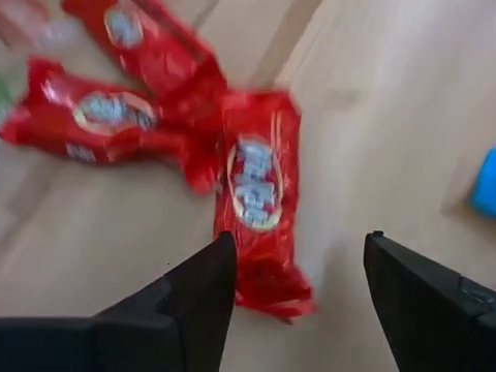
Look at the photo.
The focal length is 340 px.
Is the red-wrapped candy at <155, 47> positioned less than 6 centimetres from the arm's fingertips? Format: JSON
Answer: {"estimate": false}
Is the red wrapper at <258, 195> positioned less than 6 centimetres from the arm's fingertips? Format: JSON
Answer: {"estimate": true}
